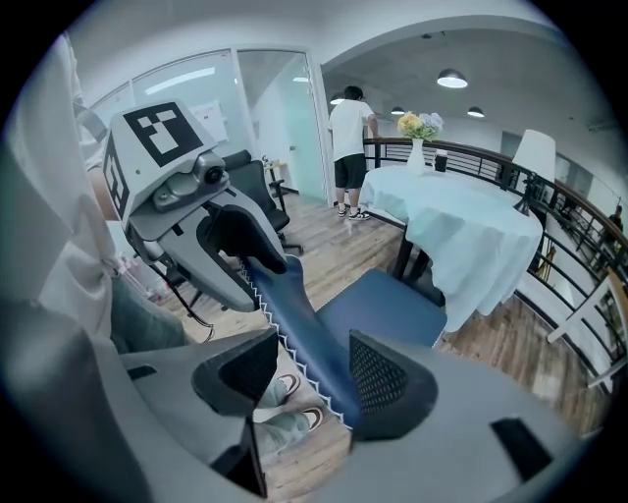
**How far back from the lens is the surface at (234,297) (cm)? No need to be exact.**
10 cm

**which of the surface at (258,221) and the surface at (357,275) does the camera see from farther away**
the surface at (357,275)

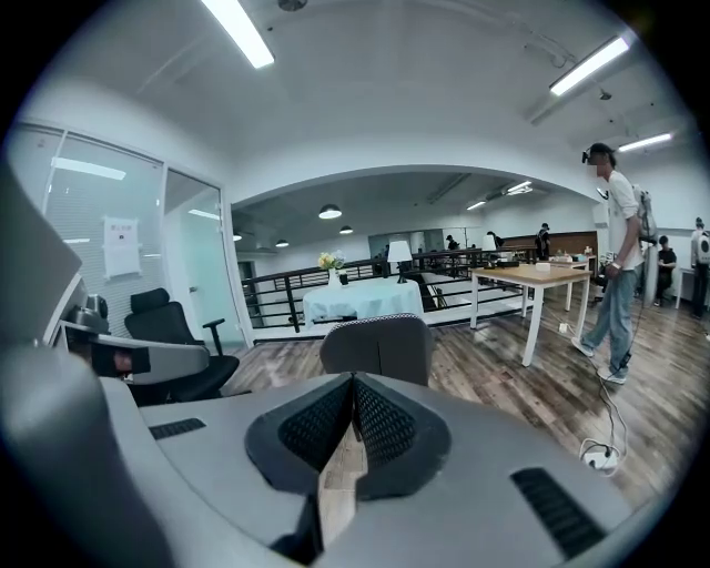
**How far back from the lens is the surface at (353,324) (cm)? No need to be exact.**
47 cm

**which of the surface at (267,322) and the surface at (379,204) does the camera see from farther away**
the surface at (379,204)

